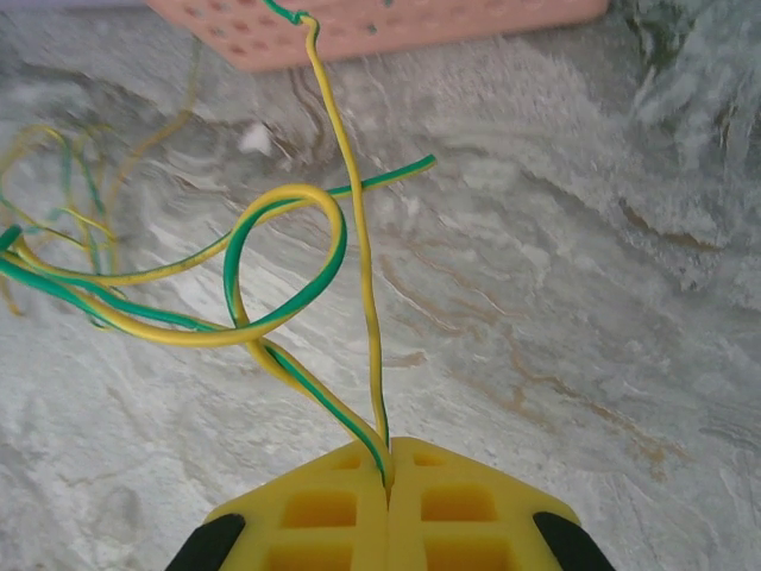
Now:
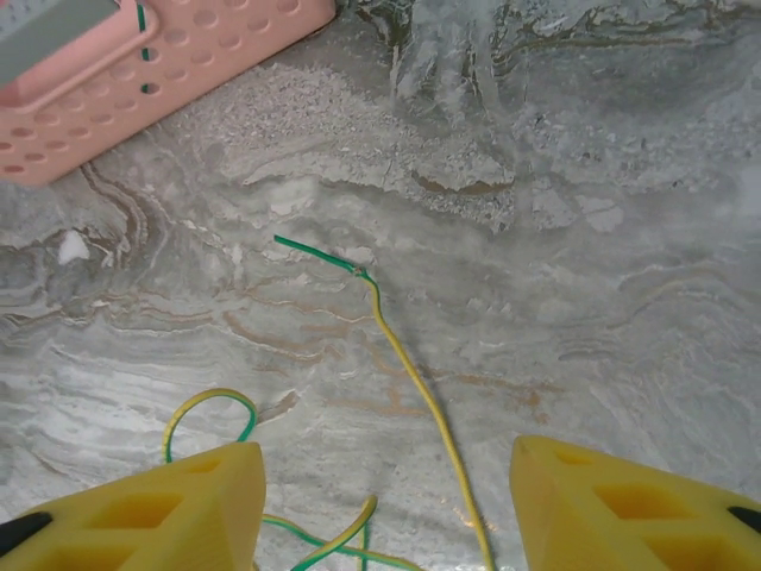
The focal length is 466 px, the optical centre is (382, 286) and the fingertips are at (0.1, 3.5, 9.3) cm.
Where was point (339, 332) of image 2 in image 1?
[487, 317]
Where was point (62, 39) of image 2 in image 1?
out of view
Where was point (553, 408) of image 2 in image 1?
[674, 472]
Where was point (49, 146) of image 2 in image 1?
[278, 41]
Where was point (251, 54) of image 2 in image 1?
[503, 23]
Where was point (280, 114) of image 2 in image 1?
[506, 92]
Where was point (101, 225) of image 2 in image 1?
[290, 130]
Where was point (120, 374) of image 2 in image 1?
[263, 270]
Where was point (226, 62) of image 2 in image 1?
[478, 23]
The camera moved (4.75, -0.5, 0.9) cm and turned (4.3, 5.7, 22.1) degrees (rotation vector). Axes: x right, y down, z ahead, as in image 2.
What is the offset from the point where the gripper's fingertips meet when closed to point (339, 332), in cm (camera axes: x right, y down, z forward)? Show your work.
In image 1: (487, 317)
Lens distortion: small
Corrected for the turn = (487, 317) rotated by (-4.3, -5.7, -22.1) degrees = (451, 318)
Shift in x = 451 - 339 = 112 px
Pixels from centre = 451 - 382 = 69 px
Depth = (focal length * move right - pixels from centre * move ahead) / shift = (466 * 4.75 - 69 * 0.9) / 112 = (2213.5 - 62.1) / 112 = 2151.4 / 112 = 19.2 cm
Right of the camera = (x - centre x) * depth / focal length = (339 - 382) * 19.2 / 466 = -1.8 cm
Down from the camera = (y - centre y) * depth / focal length = (332 - 286) * 19.2 / 466 = 1.9 cm
From the fingertips = (right, down, depth) - fingertips = (-1.8, 1.9, 19.2) - (0.1, 3.5, 9.3) = (-1.9, -1.6, 9.9) cm
Between the fingers? no
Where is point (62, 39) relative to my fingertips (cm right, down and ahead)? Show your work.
In image 1: out of view, so can't triangulate
Depth ≈ 15.4 cm
Right of the camera = (x - centre x) * depth / focal length = (62 - 382) * 15.4 / 466 = -10.6 cm
Down from the camera = (y - centre y) * depth / focal length = (39 - 286) * 15.4 / 466 = -8.2 cm
From the fingertips = (right, down, depth) - fingertips = (-10.6, -8.2, 15.4) - (0.1, 3.5, 9.3) = (-10.7, -11.7, 6.1) cm
Between the fingers? no
